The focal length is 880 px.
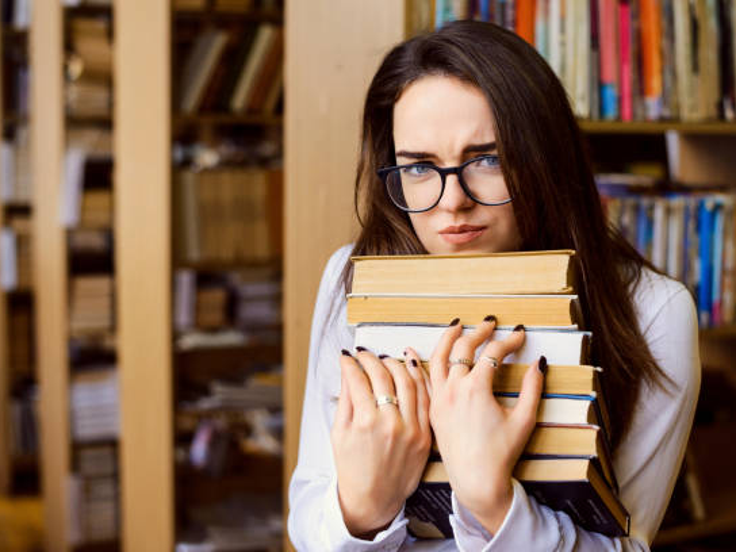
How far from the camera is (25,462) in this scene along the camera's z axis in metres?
4.45

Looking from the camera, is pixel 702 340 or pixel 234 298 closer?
pixel 702 340

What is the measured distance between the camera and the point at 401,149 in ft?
3.79

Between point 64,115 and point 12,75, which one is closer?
point 64,115

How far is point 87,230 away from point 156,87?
4.52 feet

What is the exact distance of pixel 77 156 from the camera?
3177mm

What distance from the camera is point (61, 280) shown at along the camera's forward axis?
324 centimetres

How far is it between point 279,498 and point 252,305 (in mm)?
687

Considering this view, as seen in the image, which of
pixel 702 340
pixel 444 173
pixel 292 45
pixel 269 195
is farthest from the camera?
pixel 269 195

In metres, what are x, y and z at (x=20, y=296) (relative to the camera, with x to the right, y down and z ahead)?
(-1.78, 0.11, 4.58)

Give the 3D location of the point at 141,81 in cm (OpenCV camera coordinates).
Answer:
(-55, -48, 217)

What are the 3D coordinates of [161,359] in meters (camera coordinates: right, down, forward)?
(-0.50, 0.20, 2.16)

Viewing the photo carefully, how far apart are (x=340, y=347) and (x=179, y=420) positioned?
1.94 metres

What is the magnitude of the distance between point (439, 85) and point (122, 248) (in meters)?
1.35

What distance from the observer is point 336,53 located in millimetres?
1644

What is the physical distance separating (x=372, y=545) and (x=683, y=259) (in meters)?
1.23

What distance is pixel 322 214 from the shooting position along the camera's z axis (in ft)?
5.60

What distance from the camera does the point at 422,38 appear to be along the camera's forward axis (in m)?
1.18

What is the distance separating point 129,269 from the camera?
2244 millimetres

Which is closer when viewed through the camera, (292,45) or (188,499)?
(292,45)

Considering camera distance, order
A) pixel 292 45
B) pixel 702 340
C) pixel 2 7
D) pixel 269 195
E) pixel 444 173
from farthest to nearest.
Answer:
pixel 2 7
pixel 269 195
pixel 702 340
pixel 292 45
pixel 444 173

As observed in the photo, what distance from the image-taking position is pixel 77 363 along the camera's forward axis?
11.5 ft

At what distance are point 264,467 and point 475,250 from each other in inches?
79.9
